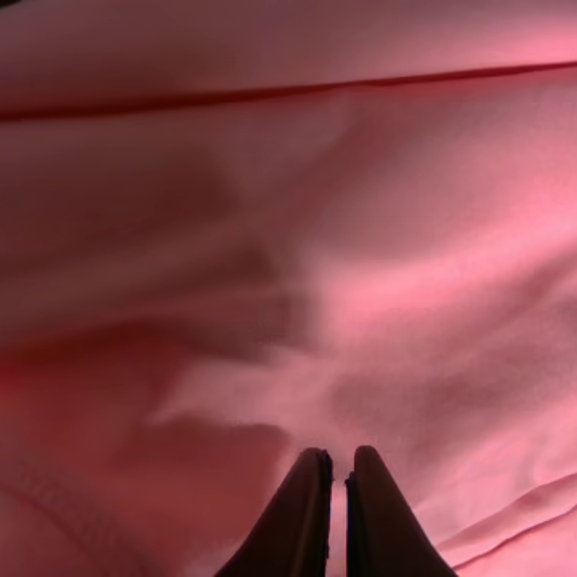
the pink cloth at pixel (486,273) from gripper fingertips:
5.2 centimeters
